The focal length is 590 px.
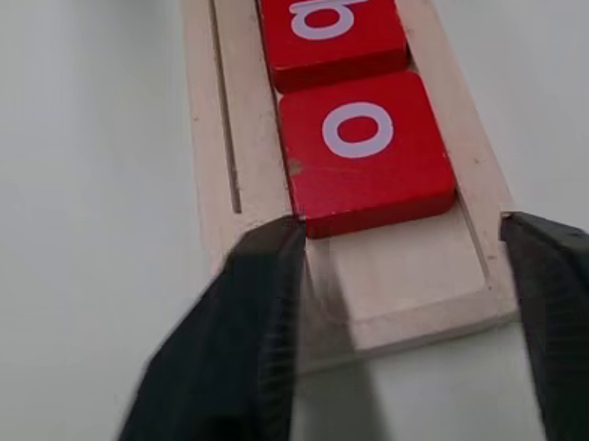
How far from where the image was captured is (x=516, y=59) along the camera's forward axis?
137 millimetres

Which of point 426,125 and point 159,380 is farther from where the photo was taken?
point 426,125

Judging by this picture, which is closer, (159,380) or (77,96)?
(159,380)

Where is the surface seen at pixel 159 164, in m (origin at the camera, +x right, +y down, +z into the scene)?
(-0.031, -0.013, 0.138)

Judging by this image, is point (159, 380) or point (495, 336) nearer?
point (159, 380)

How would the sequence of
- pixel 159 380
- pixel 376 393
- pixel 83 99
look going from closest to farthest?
pixel 159 380 → pixel 376 393 → pixel 83 99

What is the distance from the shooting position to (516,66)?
136 mm

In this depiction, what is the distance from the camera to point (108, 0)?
0.539 feet

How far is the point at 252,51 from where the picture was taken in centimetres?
14.4

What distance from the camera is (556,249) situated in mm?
75

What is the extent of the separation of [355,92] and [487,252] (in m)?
0.04

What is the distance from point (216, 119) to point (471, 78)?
0.06 metres

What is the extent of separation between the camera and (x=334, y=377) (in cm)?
11.0

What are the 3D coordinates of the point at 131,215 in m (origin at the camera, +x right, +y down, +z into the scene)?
(-0.035, -0.001, 0.133)

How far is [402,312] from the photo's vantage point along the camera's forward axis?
110 millimetres

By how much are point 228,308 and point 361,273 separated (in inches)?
1.83

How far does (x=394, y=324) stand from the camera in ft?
0.36

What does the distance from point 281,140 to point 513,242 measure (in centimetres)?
5.6

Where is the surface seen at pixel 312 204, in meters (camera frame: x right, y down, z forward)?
(0.004, -0.003, 0.112)

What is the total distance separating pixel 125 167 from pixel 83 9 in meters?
0.06

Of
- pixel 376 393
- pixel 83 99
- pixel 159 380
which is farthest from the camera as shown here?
pixel 83 99

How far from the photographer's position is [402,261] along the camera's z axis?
11.4 centimetres
